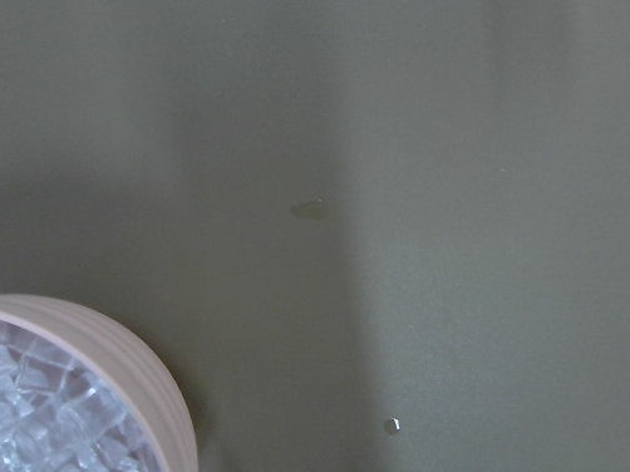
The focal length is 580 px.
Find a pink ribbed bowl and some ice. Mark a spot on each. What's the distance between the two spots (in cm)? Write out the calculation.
Pink ribbed bowl: at (101, 343), depth ~ 26.8 cm
Ice: at (42, 414), depth ~ 29.2 cm
Offset in the image plane ~ 6.0 cm
Depth offset = 29.2 - 26.8 = 2.4 cm
Total distance = sqrt(offset in the image plane**2 + depth offset**2) = sqrt(6.0**2 + 2.4**2) = 6.5 cm
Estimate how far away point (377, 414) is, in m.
0.344
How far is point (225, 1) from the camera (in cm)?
32.8
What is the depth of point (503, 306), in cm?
33.3
